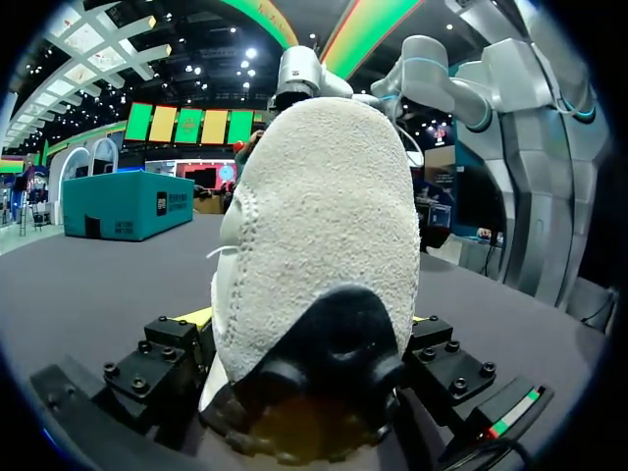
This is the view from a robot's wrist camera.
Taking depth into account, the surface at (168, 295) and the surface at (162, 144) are 5736 mm apart.
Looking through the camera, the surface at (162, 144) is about 3987 mm away.
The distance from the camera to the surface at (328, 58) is 3436 mm.
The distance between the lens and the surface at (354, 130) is 59 mm.
